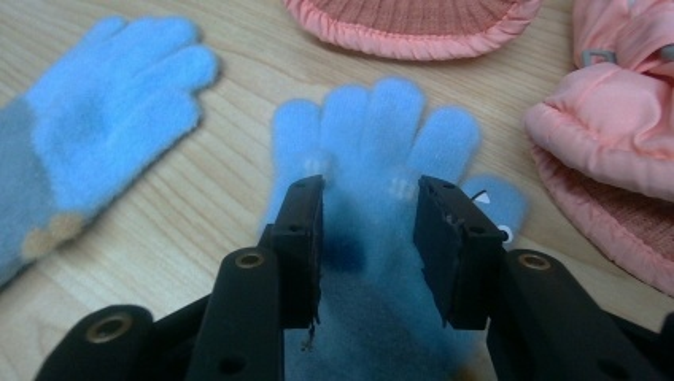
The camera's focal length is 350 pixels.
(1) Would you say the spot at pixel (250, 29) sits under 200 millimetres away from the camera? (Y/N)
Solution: Y.
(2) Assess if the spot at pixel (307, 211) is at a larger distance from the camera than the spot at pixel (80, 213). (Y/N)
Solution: N.
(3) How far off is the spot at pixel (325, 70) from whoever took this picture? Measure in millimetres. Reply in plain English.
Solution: The spot at pixel (325, 70) has a depth from the camera of 147 millimetres.
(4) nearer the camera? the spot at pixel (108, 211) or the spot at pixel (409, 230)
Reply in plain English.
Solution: Measured from the camera, the closer of the spot at pixel (108, 211) and the spot at pixel (409, 230) is the spot at pixel (409, 230).
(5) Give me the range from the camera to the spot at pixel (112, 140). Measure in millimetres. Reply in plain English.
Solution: From where the picture was taken, the spot at pixel (112, 140) is about 132 millimetres away.
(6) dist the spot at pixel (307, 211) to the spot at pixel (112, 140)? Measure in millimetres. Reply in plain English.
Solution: The 3D distance between the spot at pixel (307, 211) and the spot at pixel (112, 140) comes to 99 millimetres.
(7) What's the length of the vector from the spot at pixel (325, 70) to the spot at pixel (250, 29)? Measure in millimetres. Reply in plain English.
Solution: In the real scene, the spot at pixel (325, 70) and the spot at pixel (250, 29) are separated by 46 millimetres, point to point.
